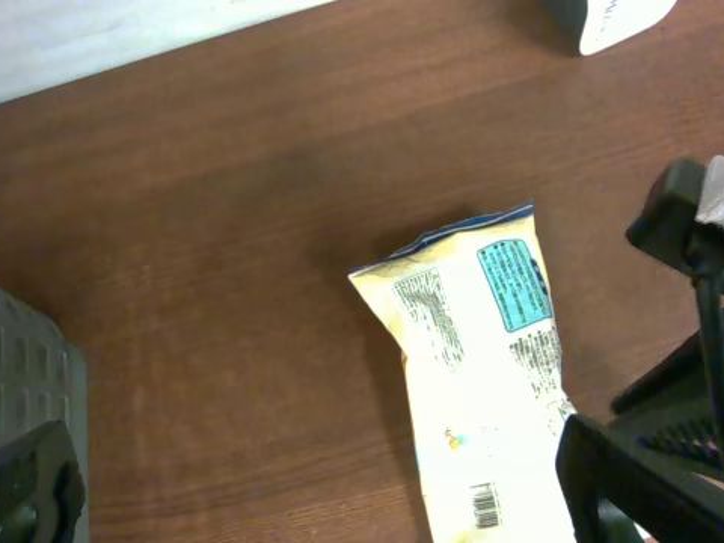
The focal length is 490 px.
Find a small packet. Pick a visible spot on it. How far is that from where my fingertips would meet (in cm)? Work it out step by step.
Where the fingertips would meet: pixel (314, 446), depth ≈ 9.5 cm
Small packet: pixel (454, 293), depth ≈ 32.4 cm
Forward = object depth - fingertip depth = 32.4 - 9.5 = 22.9 cm
Right of the fingertips ≈ 9.0 cm
Down from the fingertips ≈ -2.0 cm
Distance = √(forward² + right² + down²) = √(22.9² + 9.0² + (-2.0)²) = 24.7 cm
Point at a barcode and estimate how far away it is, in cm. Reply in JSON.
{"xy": [484, 490], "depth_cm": 30.6}
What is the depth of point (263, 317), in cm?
38.1
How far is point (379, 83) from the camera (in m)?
0.437
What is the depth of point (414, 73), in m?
0.436
